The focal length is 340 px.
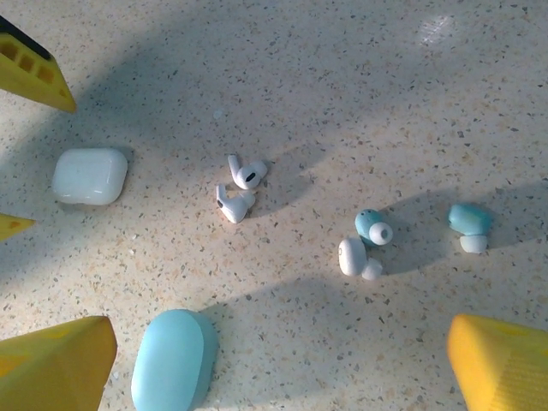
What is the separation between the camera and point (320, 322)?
0.624 feet

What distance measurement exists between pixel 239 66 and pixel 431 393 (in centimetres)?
25.1

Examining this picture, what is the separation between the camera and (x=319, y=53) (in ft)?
0.807

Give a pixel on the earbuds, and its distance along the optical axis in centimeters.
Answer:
(247,177), 21.5 centimeters

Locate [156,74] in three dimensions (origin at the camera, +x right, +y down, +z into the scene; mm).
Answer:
(-102, -116, 286)

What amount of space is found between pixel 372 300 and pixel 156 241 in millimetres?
149

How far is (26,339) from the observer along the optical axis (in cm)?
7.7

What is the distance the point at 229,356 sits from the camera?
19.8cm

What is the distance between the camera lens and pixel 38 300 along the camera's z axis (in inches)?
9.79

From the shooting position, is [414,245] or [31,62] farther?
[31,62]

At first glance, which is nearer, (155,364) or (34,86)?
(155,364)

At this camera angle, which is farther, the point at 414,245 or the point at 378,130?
the point at 378,130

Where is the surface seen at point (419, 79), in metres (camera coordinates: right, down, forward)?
(0.094, -0.085, 0.218)

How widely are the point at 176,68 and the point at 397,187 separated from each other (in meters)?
0.205

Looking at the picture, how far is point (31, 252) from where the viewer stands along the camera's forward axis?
0.870ft

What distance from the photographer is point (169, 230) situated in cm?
23.6

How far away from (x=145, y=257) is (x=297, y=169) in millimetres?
122

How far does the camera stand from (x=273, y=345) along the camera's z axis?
0.193m
